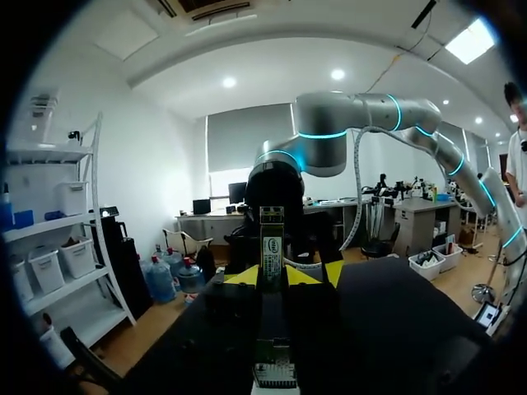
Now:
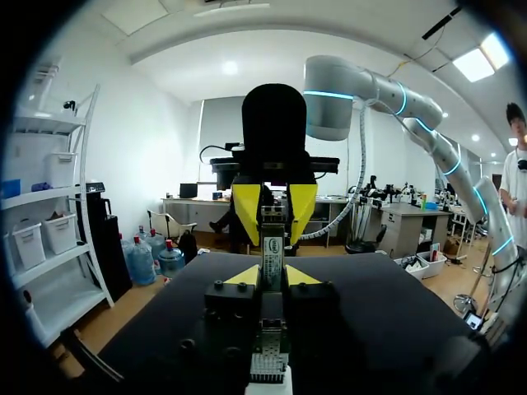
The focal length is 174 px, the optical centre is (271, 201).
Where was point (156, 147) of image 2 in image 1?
[165, 167]
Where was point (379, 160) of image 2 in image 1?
[386, 157]
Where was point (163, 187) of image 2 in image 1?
[176, 205]
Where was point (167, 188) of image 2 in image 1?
[180, 205]
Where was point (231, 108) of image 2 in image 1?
[236, 121]
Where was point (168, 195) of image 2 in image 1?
[182, 213]
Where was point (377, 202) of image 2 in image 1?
[389, 200]
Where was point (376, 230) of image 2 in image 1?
[391, 228]
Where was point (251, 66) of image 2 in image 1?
[249, 78]
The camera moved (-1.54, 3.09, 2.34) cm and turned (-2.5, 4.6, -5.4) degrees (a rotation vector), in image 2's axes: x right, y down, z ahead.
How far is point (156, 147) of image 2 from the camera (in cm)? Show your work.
Match in image 1: (165, 167)
Lens distortion: too large to triangulate
Depth by eye ≈ 211.9 cm
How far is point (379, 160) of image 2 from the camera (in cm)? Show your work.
Match in image 1: (386, 157)
Lens distortion: too large to triangulate
Depth by eye ≈ 257.5 cm
